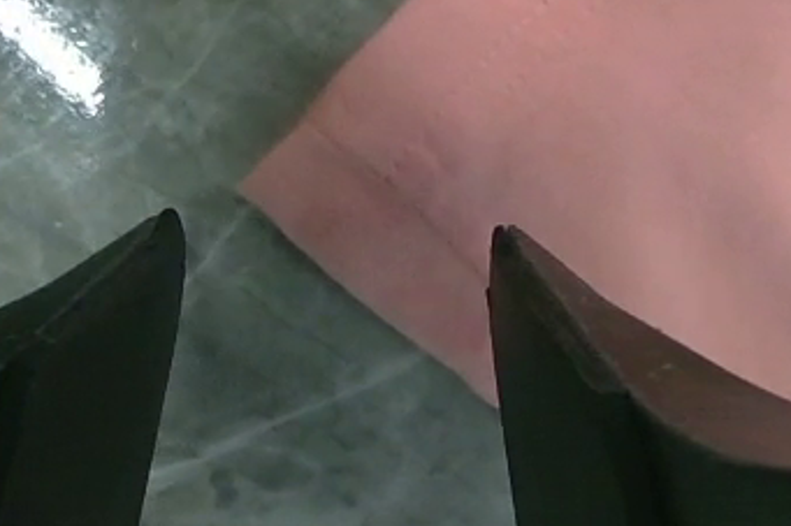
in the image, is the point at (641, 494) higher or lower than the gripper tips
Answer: lower
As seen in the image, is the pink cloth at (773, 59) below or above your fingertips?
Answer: above
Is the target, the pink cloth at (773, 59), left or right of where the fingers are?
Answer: right
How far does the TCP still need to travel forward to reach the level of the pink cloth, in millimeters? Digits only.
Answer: 34
